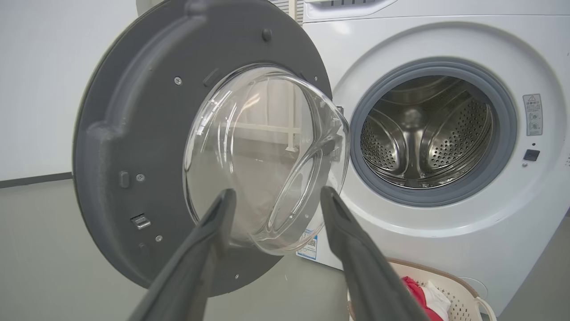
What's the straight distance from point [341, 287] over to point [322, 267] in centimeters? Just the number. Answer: 8.9
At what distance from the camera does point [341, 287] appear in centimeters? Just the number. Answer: 64.6
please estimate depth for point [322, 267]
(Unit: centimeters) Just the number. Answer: 71.4
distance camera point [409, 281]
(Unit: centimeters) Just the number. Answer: 57.0
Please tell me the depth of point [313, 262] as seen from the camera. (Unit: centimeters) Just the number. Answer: 72.3
